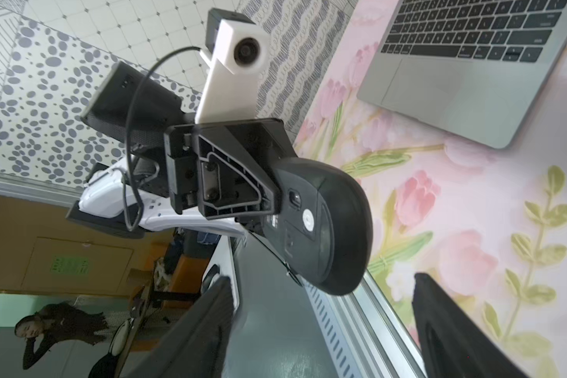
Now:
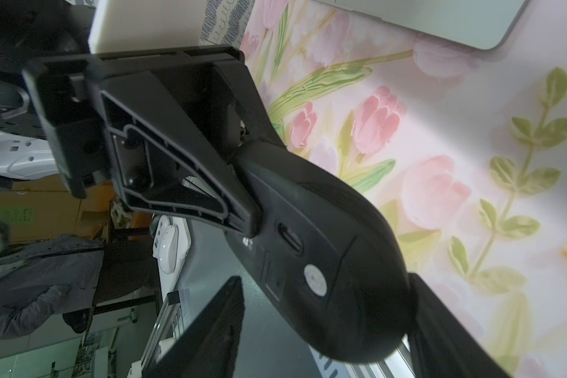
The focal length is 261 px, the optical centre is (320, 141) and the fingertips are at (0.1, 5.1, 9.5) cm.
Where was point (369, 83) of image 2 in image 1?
[409, 167]
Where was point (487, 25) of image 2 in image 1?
[497, 129]
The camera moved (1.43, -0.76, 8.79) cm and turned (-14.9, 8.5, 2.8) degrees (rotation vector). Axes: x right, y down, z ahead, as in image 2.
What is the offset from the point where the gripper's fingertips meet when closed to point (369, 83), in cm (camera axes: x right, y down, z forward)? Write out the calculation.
In image 1: (409, 167)
Lens distortion: small, but non-square pixels can throw off triangulation
Estimated depth: about 30.5 cm
Right of the camera: about 5.7 cm
Down from the camera: about -6.3 cm
From the fingertips = (right, down, depth) - fingertips = (5.7, -6.3, 30.5) - (0.1, 5.1, 9.5) = (5.6, -11.4, 21.0) cm
If I closed now, would that point be between the fingertips? no
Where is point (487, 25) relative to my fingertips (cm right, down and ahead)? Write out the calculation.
In image 1: (497, 129)
Lens distortion: small
Corrected for the turn = (497, 129) rotated by (14.9, -8.5, -2.8) degrees = (450, 55)
Shift in x = 450 - 487 = -37 px
Pixels from centre = 450 - 320 = 130 px
Depth = (focal length * move right - pixels from centre * move ahead) / shift = (261 * 1.43 - 130 * 8.79) / (-37) = (373.23 - 1142.7) / (-37) = -769.47 / (-37) = 20.8 cm
Right of the camera: about 13.4 cm
Down from the camera: about -8.6 cm
From the fingertips = (right, down, depth) - fingertips = (13.4, -8.6, 20.8) - (0.1, 5.1, 9.5) = (13.3, -13.7, 11.3) cm
If I closed now, would that point be between the fingertips? no
